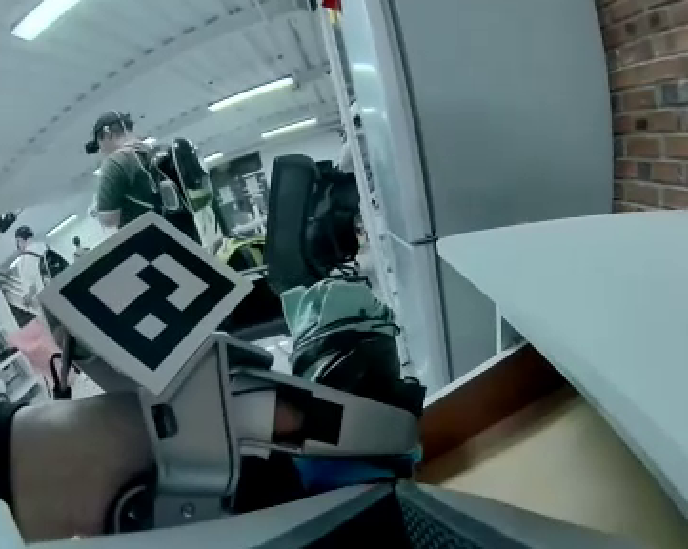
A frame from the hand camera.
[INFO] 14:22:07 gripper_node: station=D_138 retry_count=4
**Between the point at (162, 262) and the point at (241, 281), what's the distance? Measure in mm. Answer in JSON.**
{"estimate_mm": 36}

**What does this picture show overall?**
A wrist or gripper camera view of a bright indoor workspace, with a person's arm and a grey device close up, an open drawer beside it, and people wearing backpacks in the background.

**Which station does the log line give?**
D_138

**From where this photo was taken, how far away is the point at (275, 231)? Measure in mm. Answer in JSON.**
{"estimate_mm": 1014}

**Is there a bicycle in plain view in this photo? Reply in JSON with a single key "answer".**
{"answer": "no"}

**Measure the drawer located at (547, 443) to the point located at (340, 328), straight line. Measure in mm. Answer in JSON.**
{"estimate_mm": 290}

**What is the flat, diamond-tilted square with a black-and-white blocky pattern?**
It is a fiducial marker, similar to an ArUco tag.

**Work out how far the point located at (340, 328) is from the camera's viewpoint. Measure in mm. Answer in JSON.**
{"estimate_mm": 172}

